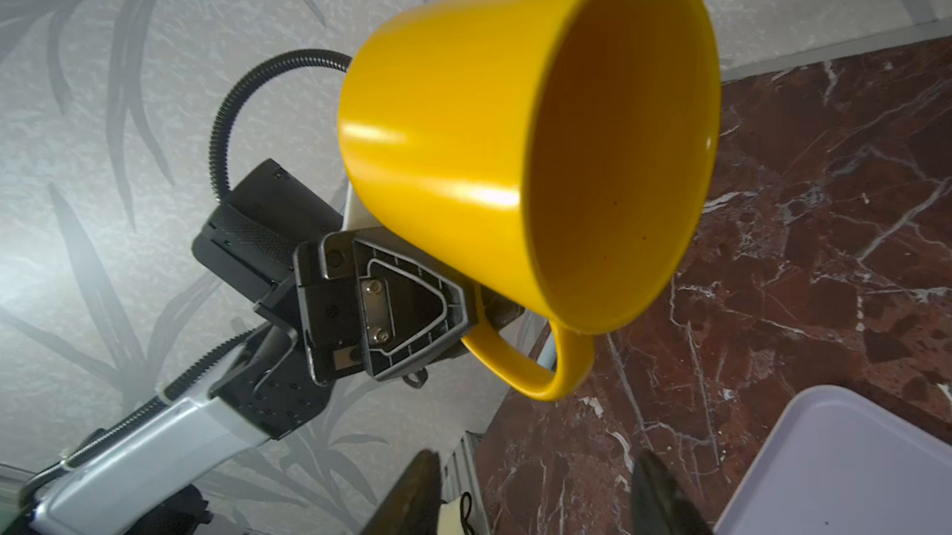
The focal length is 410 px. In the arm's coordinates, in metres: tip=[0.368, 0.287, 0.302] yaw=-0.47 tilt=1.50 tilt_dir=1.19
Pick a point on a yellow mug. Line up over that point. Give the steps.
Yellow mug: pixel (530, 118)
Where the gripper would land: below the picture
Offset right in the picture ≈ 0.057 m
Offset up in the picture ≈ 0.018 m
Picture right, in the arm's axes = (cos(yaw), sin(yaw)) = (cos(-0.47), sin(-0.47)) = (0.892, -0.453)
Picture up, in the arm's axes = (-sin(yaw), cos(yaw)) = (0.453, 0.892)
Move = offset right · picture right + offset up · picture up = 0.057 · (0.892, -0.453) + 0.018 · (0.453, 0.892) = (0.059, -0.010) m
Goal = tip + move = (0.368, 0.287) + (0.059, -0.010) = (0.427, 0.277) m
Length of the move = √(0.059² + (-0.010)²) = 0.060 m
Lined up before moving (within 0.02 m)? 0.060 ≥ 0.02, so no
